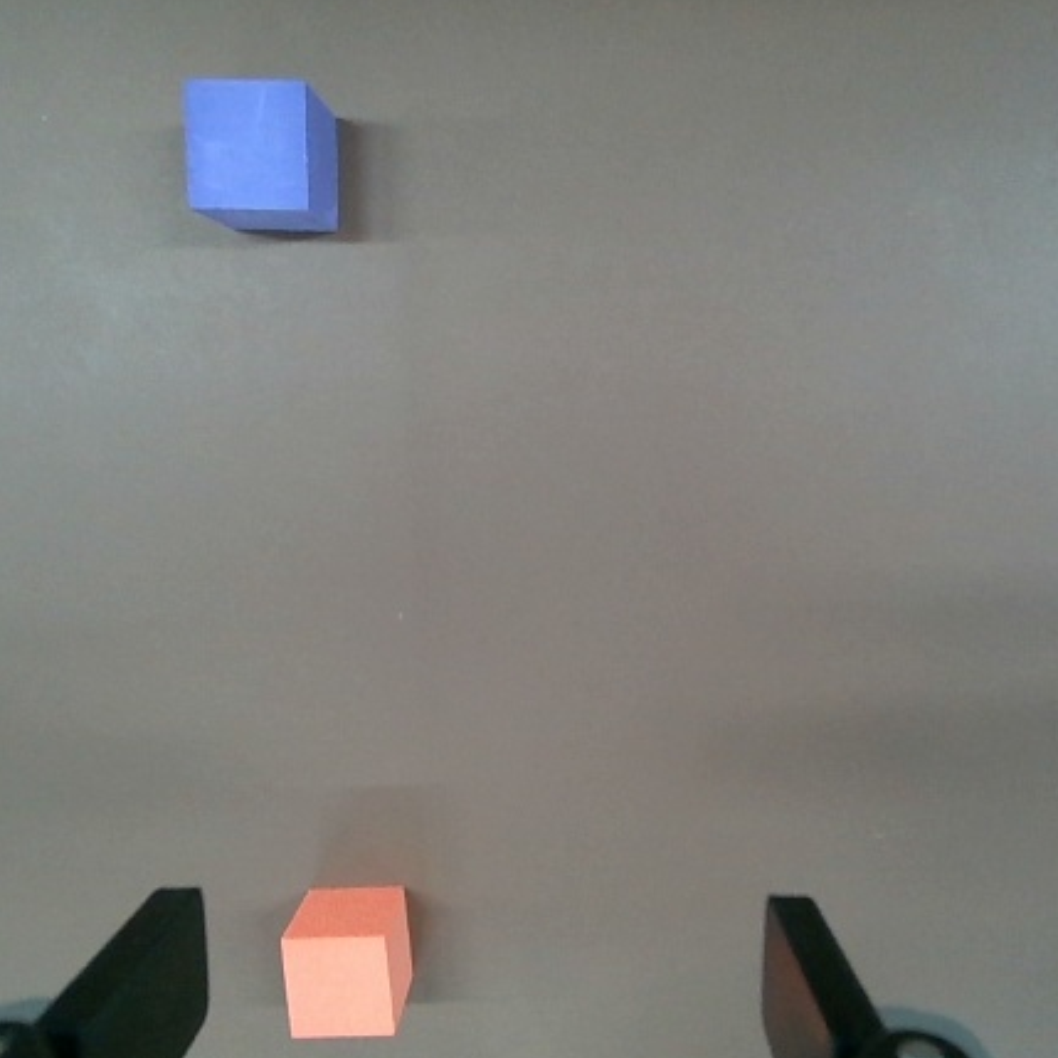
Tell me how far into the scene the purple block at x=260, y=154 sits, measured from the camera. [mm] Reply in plain English.

The purple block at x=260, y=154 has a depth from the camera of 456 millimeters.

How far from the camera would you say the orange block at x=346, y=963 is? [mm] Reply in plain English.

The estimated depth of the orange block at x=346, y=963 from the camera is 540 millimeters.

Would the purple block at x=260, y=154 make it through a 50 millimeters-wide passage? Reply YES or NO.

NO

